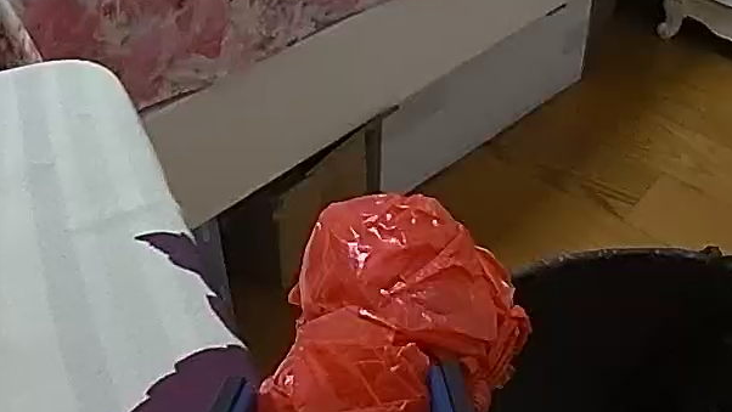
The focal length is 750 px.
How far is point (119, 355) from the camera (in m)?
0.211
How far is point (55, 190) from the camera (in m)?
0.270
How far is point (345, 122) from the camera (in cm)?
97.0
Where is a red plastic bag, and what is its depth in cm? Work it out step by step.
Pixel: (392, 257)
Endpoints: (314, 230), (523, 344)
Span in pixels = √((523 − 314)² + (344 − 230)²) = 238 px
Real span ≈ 4.4 cm
Distance = focal length × real span / span in pixels = 750 × 4.4 / 238 = 13.9 cm
